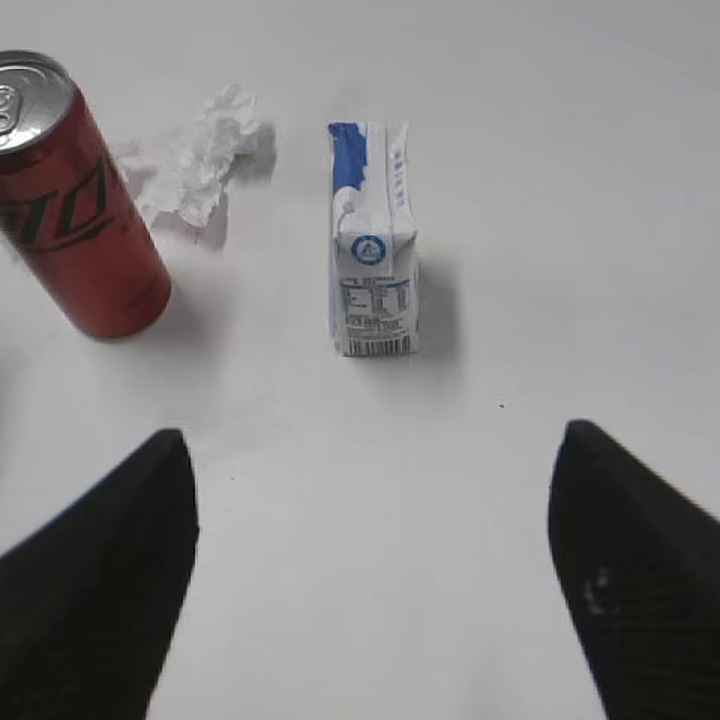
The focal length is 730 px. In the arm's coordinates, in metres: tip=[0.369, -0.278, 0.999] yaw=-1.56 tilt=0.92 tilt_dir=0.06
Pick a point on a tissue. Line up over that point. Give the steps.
Tissue: pixel (174, 171)
Where the gripper would land: (404, 634)
Offset right in the picture ~ -0.126 m
Offset up in the picture ~ 0.249 m
Picture right, in the arm's axes = (cos(yaw), sin(yaw)) = (cos(-1.56), sin(-1.56)) = (0.011, -1.000)
Picture up, in the arm's axes = (-sin(yaw), cos(yaw)) = (1.000, 0.011)
Move = offset right * picture right + offset up * picture up = -0.126 * (0.011, -1.000) + 0.249 * (1.000, 0.011) = (0.248, 0.129) m
Goal = tip + move = (0.369, -0.278) + (0.248, 0.129) = (0.617, -0.149) m
Length of the move = sqrt(0.248**2 + 0.129**2) = 0.280 m
Lined up already (within 0.02 m)? 0.280 >= 0.02, so no
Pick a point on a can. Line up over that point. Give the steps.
Can: pixel (14, 128)
Where the gripper would land: (404, 634)
Offset right in the picture ~ -0.135 m
Offset up in the picture ~ 0.160 m
Picture right, in the arm's axes = (cos(yaw), sin(yaw)) = (cos(-1.56), sin(-1.56)) = (0.011, -1.000)
Picture up, in the arm's axes = (-sin(yaw), cos(yaw)) = (1.000, 0.011)
Move = offset right * picture right + offset up * picture up = -0.135 * (0.011, -1.000) + 0.160 * (1.000, 0.011) = (0.159, 0.137) m
Goal = tip + move = (0.369, -0.278) + (0.159, 0.137) = (0.528, -0.141) m
Length of the move = sqrt(0.159**2 + 0.137**2) = 0.210 m
Lined up already (within 0.02 m)? 0.210 >= 0.02, so no
